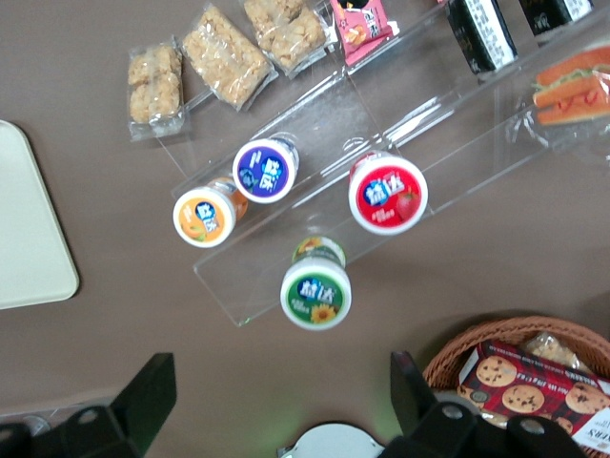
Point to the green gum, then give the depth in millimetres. x=316, y=290, 278 millimetres
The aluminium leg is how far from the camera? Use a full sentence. This photo doesn't show any aluminium leg.
